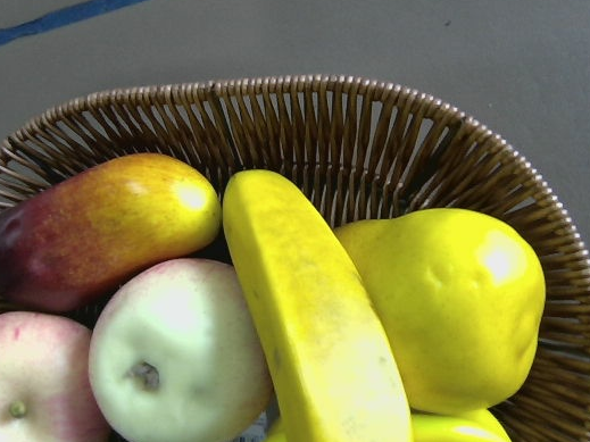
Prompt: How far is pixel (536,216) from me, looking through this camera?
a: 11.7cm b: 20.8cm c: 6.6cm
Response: b

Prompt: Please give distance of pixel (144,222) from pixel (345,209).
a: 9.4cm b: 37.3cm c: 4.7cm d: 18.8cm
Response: a

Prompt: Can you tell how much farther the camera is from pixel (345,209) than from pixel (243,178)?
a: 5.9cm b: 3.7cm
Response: b

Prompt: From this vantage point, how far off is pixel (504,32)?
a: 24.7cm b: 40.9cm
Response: a

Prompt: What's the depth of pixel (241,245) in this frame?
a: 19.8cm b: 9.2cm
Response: a

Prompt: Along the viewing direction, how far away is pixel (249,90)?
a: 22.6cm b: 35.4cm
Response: a

